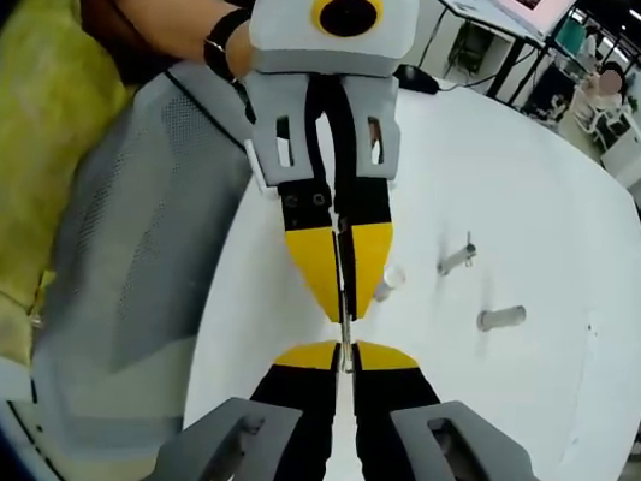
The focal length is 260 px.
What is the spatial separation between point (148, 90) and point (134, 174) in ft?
0.266

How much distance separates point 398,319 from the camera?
246mm

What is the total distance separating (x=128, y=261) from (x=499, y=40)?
95.17 inches

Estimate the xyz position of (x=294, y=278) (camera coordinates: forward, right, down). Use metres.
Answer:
(0.259, -0.027, 0.039)

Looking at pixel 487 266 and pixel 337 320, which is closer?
pixel 337 320

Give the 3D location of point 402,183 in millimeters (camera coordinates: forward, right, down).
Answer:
(306, 103, -72)

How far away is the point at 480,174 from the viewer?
320 millimetres

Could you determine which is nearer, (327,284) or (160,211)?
(327,284)

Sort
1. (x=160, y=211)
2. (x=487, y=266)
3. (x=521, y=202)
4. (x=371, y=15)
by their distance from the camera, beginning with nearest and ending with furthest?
(x=371, y=15) < (x=160, y=211) < (x=487, y=266) < (x=521, y=202)

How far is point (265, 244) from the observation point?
0.271m

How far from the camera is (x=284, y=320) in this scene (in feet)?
0.797

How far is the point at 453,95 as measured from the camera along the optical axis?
393 mm

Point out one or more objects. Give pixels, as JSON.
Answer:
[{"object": "thin cotter pin", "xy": [346, 332]}]

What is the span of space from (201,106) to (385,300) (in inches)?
11.26

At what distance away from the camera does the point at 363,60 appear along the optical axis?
9.8cm

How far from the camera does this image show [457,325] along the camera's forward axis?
0.795 feet

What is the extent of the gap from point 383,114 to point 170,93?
0.213m

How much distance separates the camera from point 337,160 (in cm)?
12.6
